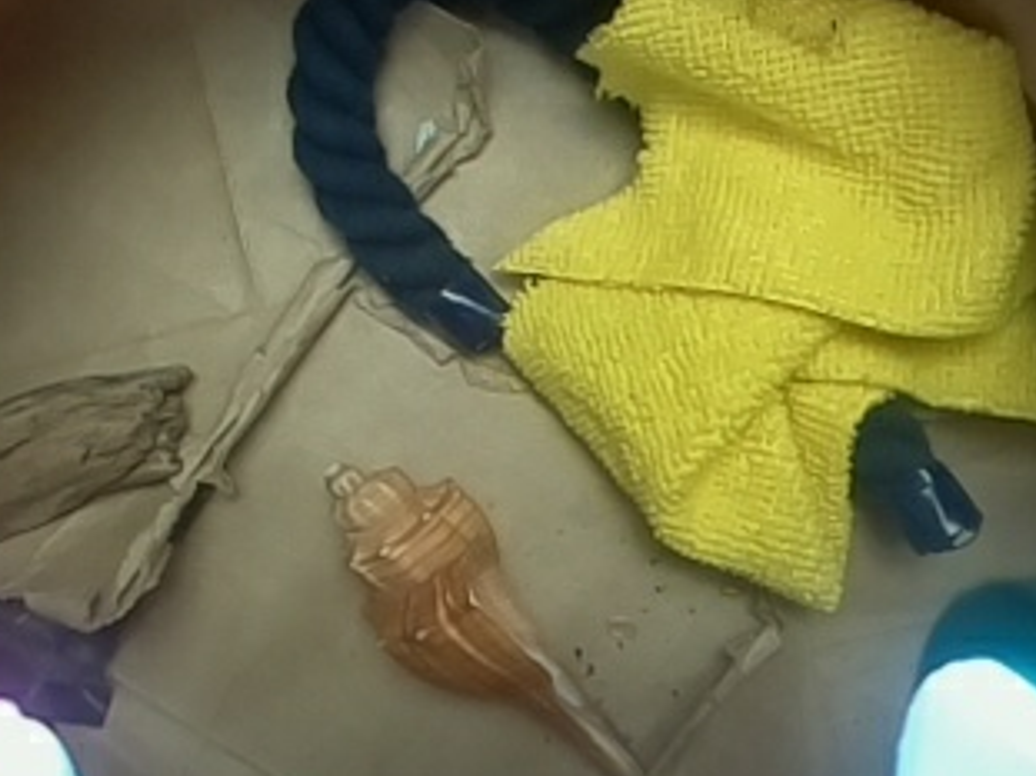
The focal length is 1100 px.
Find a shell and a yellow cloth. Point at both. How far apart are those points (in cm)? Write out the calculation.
Shell: at (451, 621), depth ≈ 18.6 cm
Yellow cloth: at (834, 238), depth ≈ 17.9 cm
Gap across the image ≈ 9.0 cm
Depth gap = 18.6 − 17.9 = 0.7 cm
Distance = √(gap across the image² + depth gap²) = √(9.0² + 0.7²) = 9.0 cm
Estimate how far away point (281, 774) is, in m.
0.211
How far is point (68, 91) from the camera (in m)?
0.226
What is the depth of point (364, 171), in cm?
20.4
